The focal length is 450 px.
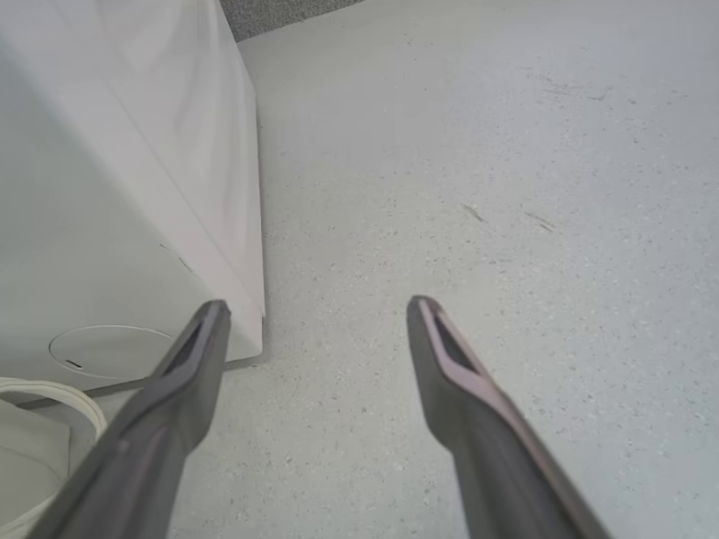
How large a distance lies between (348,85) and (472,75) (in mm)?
183

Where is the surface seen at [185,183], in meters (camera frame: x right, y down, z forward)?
(-0.129, -0.063, 0.324)

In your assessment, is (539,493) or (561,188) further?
(561,188)

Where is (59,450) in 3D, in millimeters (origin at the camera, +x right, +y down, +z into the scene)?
(-285, 173, 409)

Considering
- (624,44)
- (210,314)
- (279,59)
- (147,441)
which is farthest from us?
(279,59)

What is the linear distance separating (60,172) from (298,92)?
0.545 meters

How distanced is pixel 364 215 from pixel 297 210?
8.8cm

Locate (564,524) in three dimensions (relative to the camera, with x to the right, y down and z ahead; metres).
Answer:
(0.029, 0.036, 0.067)

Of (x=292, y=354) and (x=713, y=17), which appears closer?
(x=292, y=354)

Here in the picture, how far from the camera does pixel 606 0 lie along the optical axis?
27.49 inches

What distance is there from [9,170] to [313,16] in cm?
74.9

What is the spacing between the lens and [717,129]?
0.530 meters

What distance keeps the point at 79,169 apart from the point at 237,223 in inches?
8.89

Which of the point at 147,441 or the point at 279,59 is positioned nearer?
the point at 147,441

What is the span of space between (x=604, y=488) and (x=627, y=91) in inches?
18.69

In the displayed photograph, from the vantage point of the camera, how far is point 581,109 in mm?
583

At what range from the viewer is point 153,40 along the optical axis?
1.035 feet

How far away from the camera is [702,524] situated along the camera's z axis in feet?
1.119

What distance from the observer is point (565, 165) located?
53.7 centimetres

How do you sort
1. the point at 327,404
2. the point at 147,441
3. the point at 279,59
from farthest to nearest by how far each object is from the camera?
the point at 279,59 > the point at 327,404 > the point at 147,441

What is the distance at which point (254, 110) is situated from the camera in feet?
2.139

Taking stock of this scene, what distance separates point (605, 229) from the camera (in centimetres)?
48.4

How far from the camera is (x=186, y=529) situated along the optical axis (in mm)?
385
